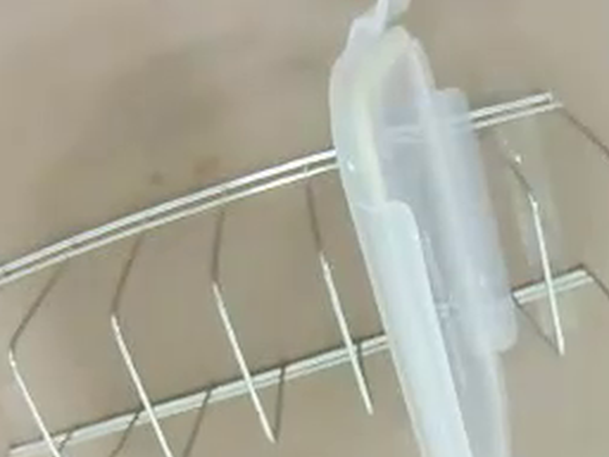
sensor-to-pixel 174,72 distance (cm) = 36.6
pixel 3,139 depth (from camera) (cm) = 37.4
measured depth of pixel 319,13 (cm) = 36.0
